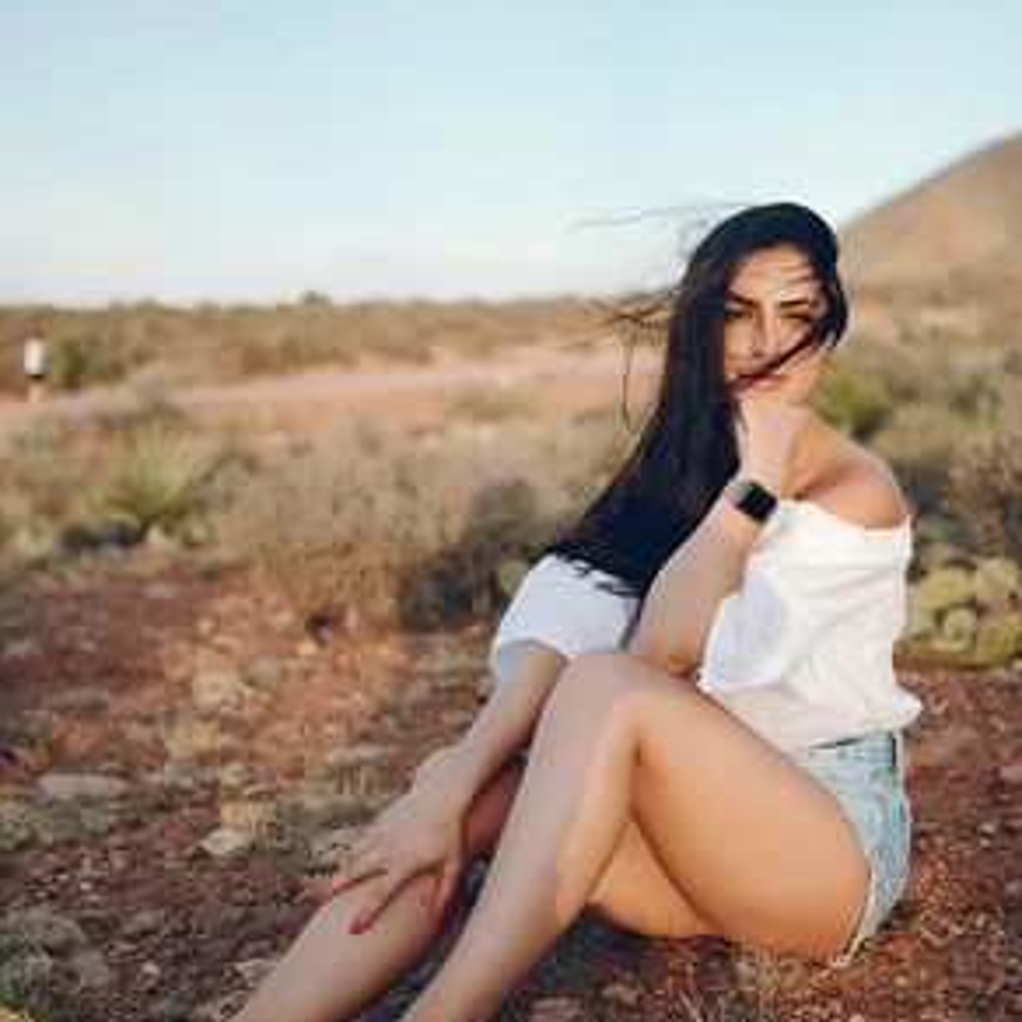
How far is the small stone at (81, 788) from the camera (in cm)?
421.5
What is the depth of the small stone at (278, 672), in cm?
567.2
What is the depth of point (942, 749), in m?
4.26
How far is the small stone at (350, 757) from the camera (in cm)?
449.2
